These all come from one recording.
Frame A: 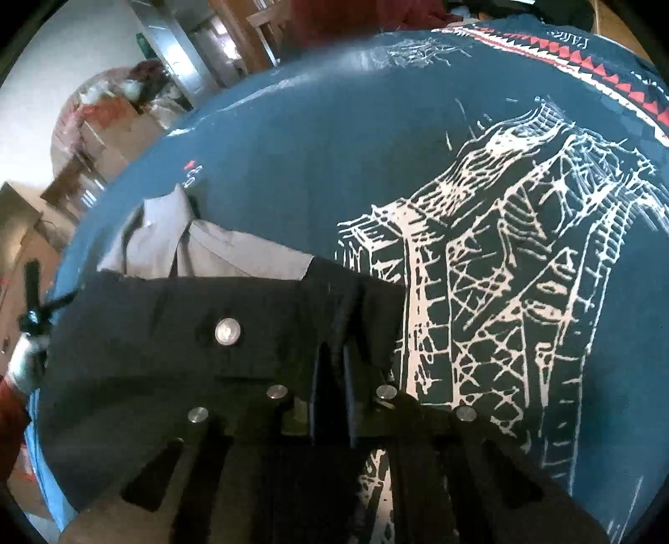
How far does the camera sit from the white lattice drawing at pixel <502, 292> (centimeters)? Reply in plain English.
The white lattice drawing at pixel <502, 292> lies at roughly 8.1 cm from the camera.
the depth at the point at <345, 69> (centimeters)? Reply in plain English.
The point at <345, 69> sits 33.5 cm from the camera.
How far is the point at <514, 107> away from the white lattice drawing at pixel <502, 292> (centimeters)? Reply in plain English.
Going straight from the point at <514, 107> to the white lattice drawing at pixel <502, 292> covers 15.6 cm.
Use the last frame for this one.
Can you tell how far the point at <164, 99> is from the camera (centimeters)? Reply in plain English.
The camera is separated from the point at <164, 99> by 124.3 cm.
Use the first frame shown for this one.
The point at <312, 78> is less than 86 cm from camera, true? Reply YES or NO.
YES
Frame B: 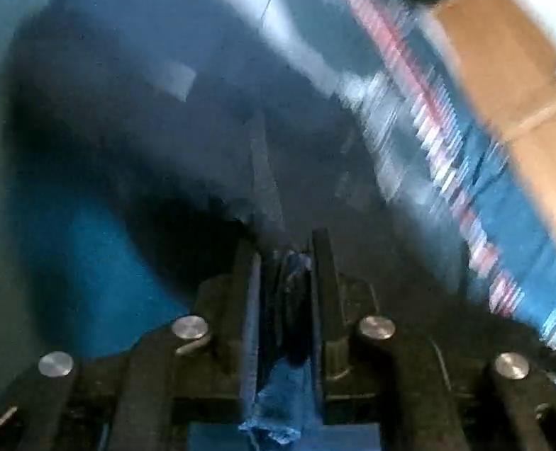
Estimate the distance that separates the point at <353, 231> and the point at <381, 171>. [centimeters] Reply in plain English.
The point at <353, 231> and the point at <381, 171> sit about 18.2 cm from each other.
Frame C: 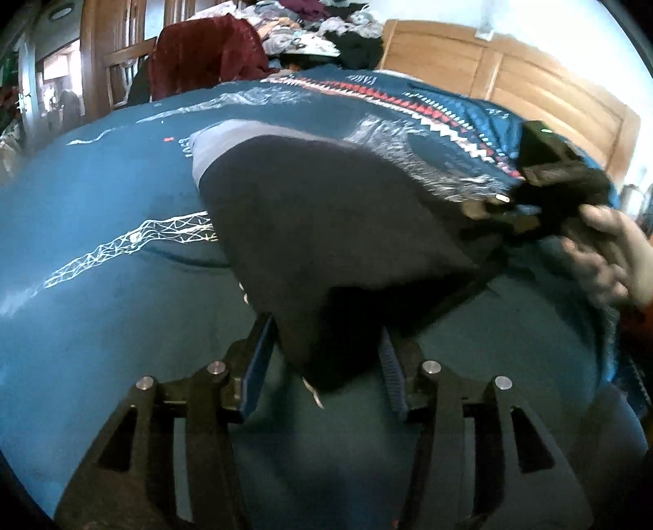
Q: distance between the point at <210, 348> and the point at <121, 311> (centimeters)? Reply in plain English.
The point at <121, 311> lies at a distance from the point at <210, 348> of about 8.5 cm.
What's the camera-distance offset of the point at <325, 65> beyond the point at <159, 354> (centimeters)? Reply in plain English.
Subtracting the depth of the point at <159, 354> from that of the point at <325, 65> gives 93.5 cm.
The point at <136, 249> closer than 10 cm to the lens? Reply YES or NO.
NO
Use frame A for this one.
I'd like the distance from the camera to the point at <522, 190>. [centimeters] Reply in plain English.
The depth of the point at <522, 190> is 9.1 cm.
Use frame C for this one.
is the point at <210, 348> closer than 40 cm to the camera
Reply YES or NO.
YES
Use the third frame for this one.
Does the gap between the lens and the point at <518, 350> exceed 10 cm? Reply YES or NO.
YES
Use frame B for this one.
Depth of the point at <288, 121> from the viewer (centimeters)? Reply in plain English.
The scene depth at the point at <288, 121> is 46.4 cm.
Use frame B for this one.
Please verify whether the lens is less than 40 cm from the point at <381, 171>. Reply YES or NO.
NO
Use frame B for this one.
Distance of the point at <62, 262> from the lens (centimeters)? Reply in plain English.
The estimated depth of the point at <62, 262> from the camera is 20.9 cm.
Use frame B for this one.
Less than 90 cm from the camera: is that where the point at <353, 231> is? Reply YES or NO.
YES
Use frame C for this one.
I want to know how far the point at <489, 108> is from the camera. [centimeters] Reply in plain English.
The camera is separated from the point at <489, 108> by 52.0 cm.
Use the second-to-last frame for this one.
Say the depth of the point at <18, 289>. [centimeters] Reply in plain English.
The picture puts the point at <18, 289> at a depth of 18.4 cm.
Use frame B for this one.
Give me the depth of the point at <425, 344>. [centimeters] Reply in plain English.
The depth of the point at <425, 344> is 8.2 cm.
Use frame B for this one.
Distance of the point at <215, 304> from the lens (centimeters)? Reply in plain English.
Looking through the camera, the point at <215, 304> is about 9.9 cm away.
